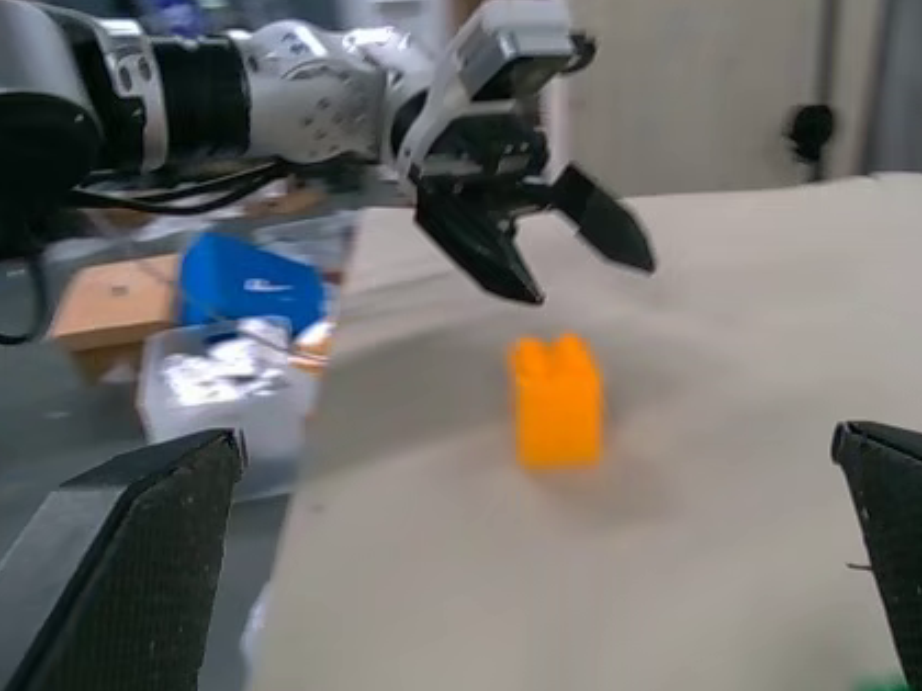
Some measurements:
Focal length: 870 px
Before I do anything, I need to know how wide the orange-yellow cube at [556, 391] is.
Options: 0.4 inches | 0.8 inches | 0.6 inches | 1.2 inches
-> 1.2 inches
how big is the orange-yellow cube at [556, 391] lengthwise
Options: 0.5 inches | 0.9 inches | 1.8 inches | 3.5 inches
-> 1.8 inches
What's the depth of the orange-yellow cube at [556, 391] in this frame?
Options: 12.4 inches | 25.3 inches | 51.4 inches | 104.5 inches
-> 12.4 inches
